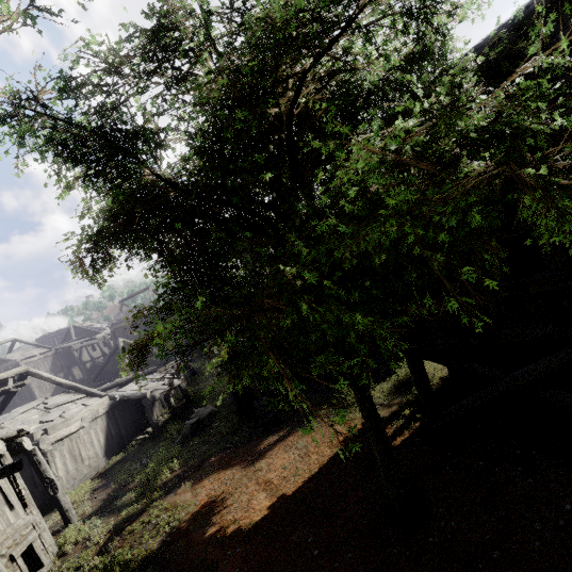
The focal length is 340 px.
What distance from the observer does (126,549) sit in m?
10.3

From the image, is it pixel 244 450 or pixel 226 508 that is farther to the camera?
pixel 244 450

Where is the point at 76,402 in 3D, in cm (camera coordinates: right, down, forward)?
(-1174, 659, 1935)

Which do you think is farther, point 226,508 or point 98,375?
point 98,375

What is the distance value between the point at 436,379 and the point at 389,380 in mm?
1954

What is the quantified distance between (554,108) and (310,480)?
10903mm

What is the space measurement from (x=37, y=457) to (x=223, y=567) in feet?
30.5

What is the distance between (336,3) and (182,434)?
1888 cm

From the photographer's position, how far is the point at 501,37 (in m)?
6.38

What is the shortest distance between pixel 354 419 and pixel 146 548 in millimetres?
7841

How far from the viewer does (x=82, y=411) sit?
1854cm

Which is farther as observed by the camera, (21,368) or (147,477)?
(21,368)

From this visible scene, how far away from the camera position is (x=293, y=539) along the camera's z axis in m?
8.27

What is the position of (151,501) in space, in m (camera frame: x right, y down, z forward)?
(-5.02, 8.14, 12.75)

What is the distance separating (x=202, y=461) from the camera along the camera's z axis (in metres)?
14.5

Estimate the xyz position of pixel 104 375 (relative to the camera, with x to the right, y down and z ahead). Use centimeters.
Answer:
(-1599, 805, 3056)

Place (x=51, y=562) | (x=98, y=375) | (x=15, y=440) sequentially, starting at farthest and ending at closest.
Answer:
1. (x=98, y=375)
2. (x=15, y=440)
3. (x=51, y=562)

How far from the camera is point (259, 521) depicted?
941 cm

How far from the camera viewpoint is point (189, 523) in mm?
10548

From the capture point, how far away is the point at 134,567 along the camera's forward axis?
374 inches

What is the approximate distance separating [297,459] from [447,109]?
38.5ft

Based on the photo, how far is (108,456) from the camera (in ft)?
61.9

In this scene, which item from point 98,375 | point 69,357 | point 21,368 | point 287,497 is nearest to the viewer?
point 287,497
